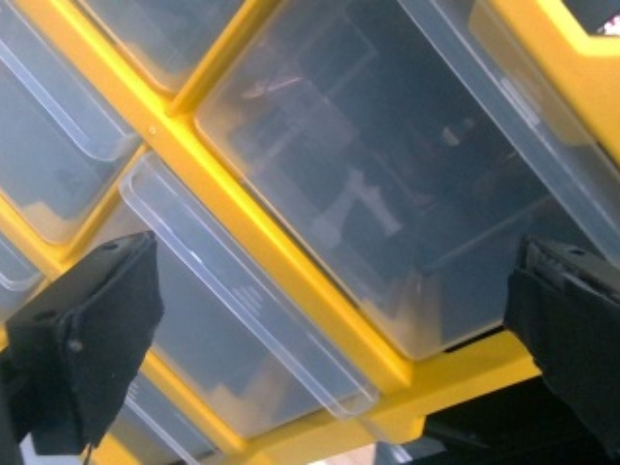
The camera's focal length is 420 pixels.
**Depth comparison between pixel <433, 334> and pixel <146, 365>: which is farther?
(A) pixel <146, 365>
(B) pixel <433, 334>**
(A)

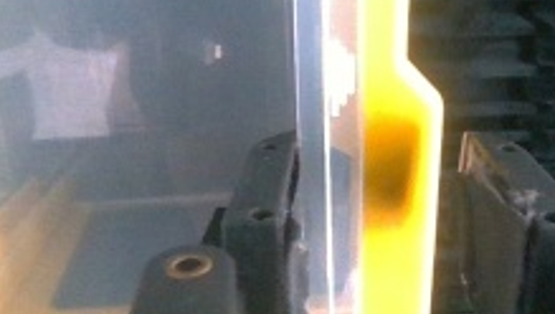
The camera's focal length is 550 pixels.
**Depth comparison between pixel <340, 150> and pixel <528, 79>: which is farther?
(A) pixel <340, 150>
(B) pixel <528, 79>**
(B)

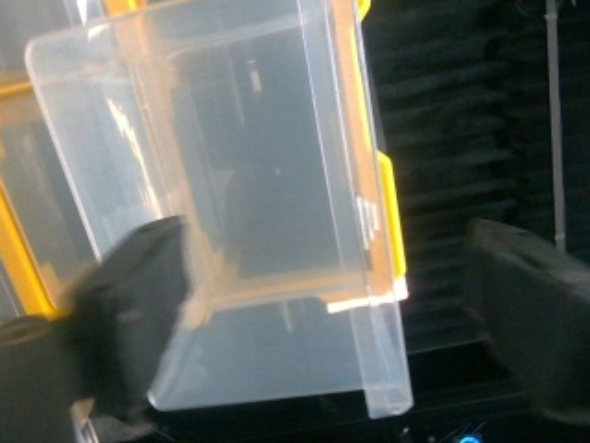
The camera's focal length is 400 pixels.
**Depth comparison between pixel <354, 96> and pixel <570, 21>: which is farther?
(A) pixel <354, 96>
(B) pixel <570, 21>**
(B)

